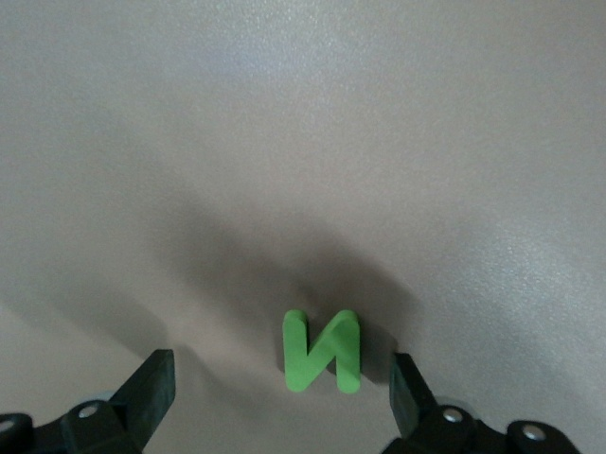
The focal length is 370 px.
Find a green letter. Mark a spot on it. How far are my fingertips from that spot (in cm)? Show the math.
Where the fingertips would meet: at (282, 369), depth ≈ 16.4 cm
Green letter: at (306, 361), depth ≈ 14.5 cm
Forward = object depth − fingertip depth = 14.5 − 16.4 = -1.9 cm
Right of the fingertips ≈ 1.0 cm
Down from the fingertips ≈ -1.0 cm
Total distance = √(forward² + right² + down²) = √((-1.9)² + 1.0² + (-1.0)²) = 2.4 cm
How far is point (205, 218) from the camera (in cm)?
14.1
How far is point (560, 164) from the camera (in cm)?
12.8
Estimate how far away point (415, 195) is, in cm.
13.4
